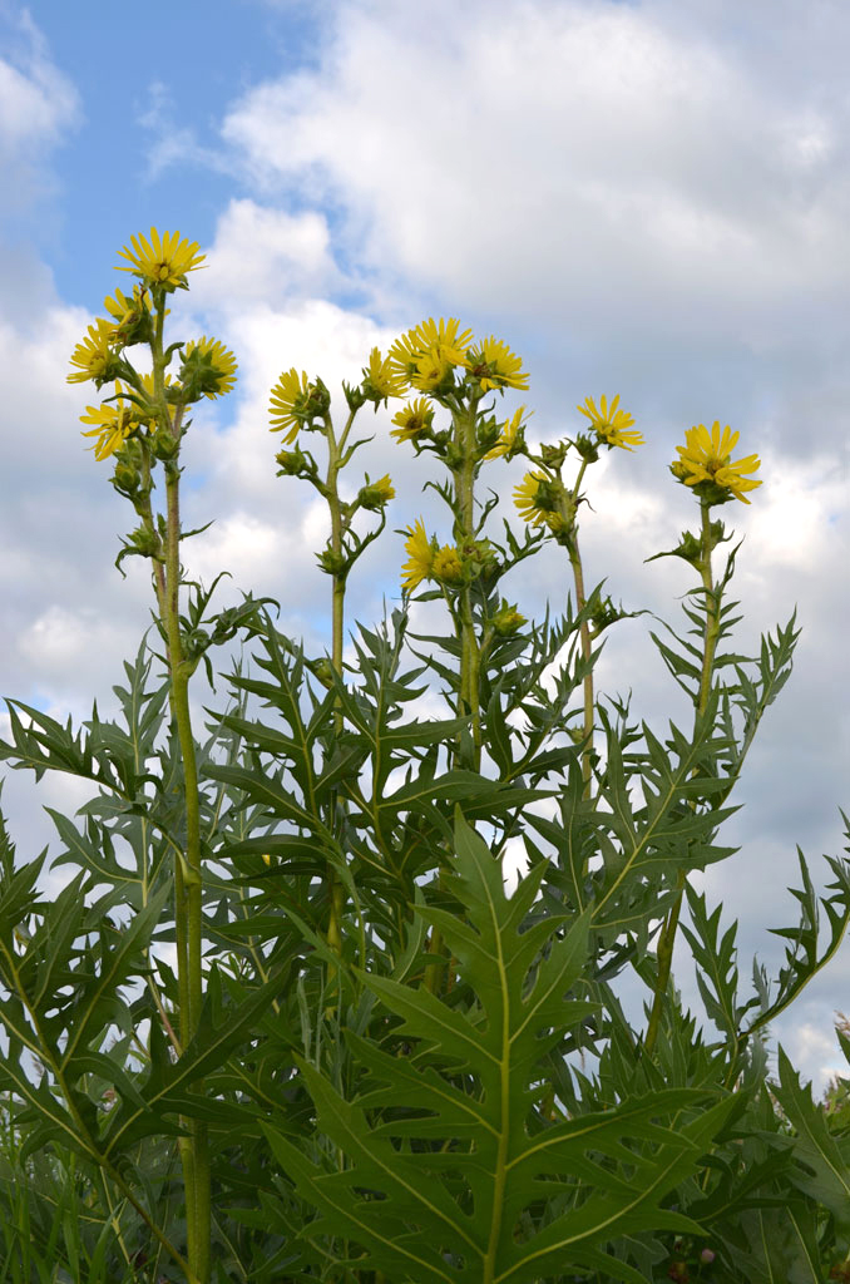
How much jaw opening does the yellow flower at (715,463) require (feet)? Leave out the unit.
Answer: 0.3
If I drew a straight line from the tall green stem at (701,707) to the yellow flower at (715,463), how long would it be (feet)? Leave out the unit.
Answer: 0.9
